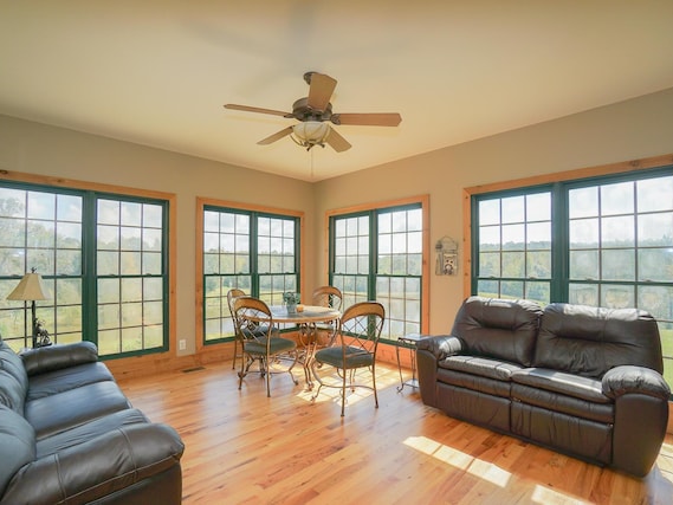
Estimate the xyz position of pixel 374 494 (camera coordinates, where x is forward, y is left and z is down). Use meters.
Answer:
(2.14, -0.23, 1.49)

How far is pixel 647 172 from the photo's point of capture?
3.23 meters

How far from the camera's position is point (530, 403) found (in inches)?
110

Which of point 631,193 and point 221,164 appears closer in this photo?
point 631,193

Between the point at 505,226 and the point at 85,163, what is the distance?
4923mm

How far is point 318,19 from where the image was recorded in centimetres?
212

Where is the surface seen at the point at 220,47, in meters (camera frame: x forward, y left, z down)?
(2.38, 0.81, -1.43)

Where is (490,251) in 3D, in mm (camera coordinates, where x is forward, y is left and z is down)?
(4250, -1841, -16)

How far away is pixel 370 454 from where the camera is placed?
8.49ft

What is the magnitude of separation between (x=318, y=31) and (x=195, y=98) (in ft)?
4.84

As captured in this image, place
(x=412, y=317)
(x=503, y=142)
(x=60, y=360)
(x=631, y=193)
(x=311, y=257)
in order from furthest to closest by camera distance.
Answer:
(x=311, y=257), (x=412, y=317), (x=503, y=142), (x=631, y=193), (x=60, y=360)

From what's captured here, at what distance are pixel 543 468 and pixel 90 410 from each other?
9.83 ft

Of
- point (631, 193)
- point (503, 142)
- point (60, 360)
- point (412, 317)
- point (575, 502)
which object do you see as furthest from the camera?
point (412, 317)

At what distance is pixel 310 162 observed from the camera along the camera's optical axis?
5.15 meters

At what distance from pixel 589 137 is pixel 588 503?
3098 mm

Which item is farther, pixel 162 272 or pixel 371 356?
pixel 162 272

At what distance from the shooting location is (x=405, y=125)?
3859 mm

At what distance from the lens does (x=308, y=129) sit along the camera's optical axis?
270cm

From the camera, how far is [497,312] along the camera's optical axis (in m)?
3.51

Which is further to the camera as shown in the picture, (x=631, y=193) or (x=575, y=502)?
(x=631, y=193)

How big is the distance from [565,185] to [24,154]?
565 centimetres

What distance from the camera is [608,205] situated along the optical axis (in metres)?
3.46

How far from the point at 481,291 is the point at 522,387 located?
159 cm
